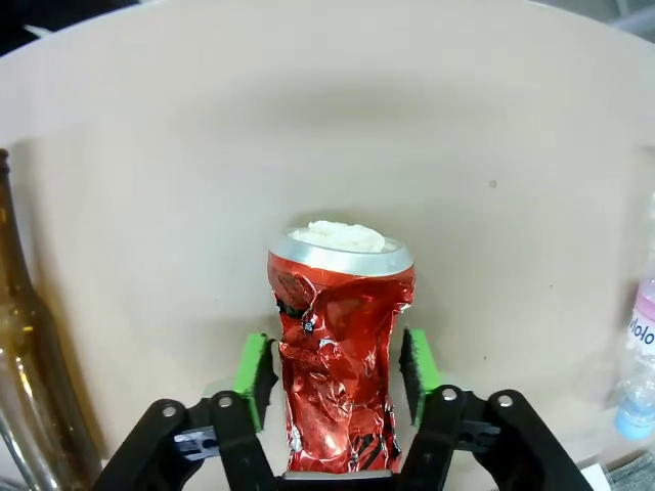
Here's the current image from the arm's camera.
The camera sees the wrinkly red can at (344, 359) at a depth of 123 mm.
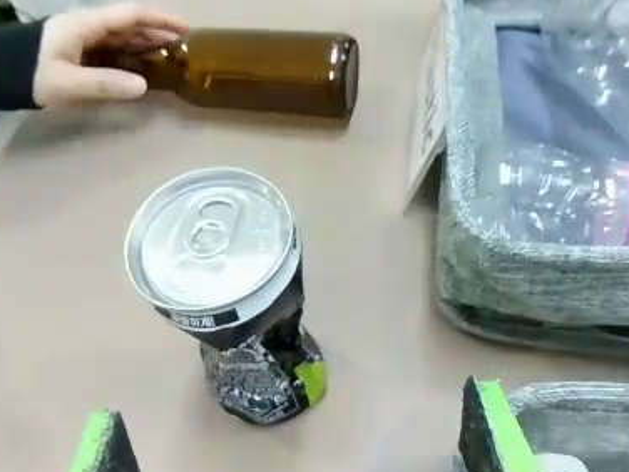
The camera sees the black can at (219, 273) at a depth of 177 mm.
